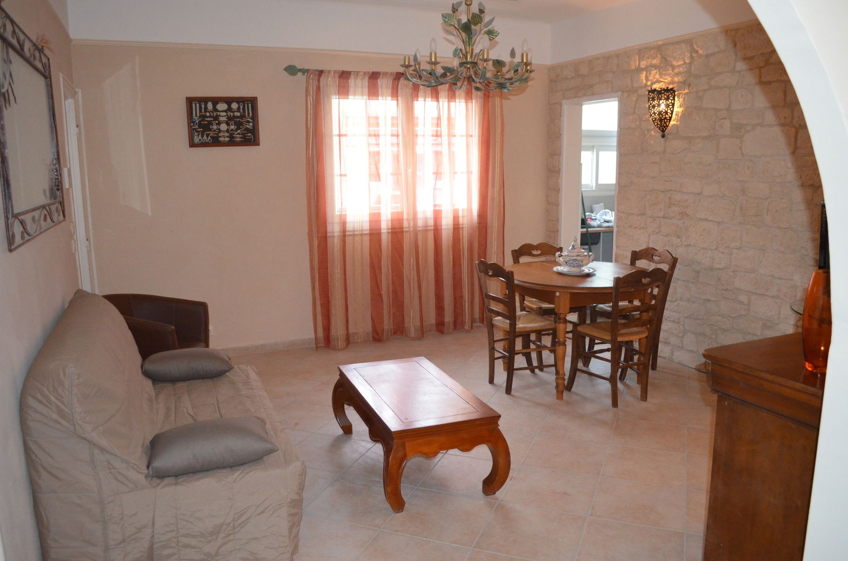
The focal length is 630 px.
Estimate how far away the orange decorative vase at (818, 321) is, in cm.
175.0
